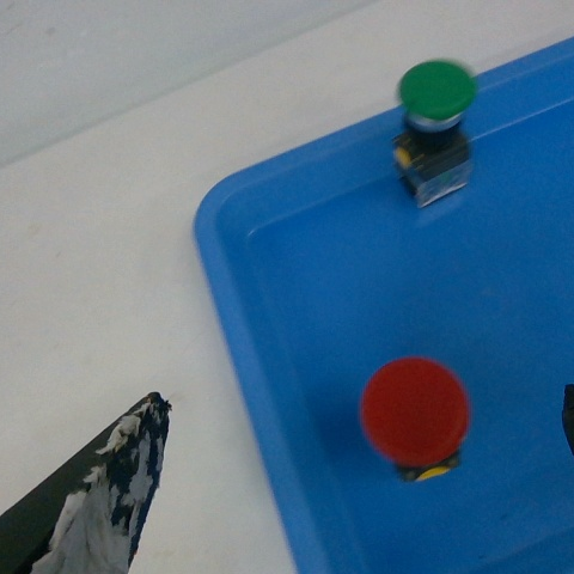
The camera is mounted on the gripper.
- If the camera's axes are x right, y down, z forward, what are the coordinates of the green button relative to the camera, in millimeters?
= (51, -98, 229)
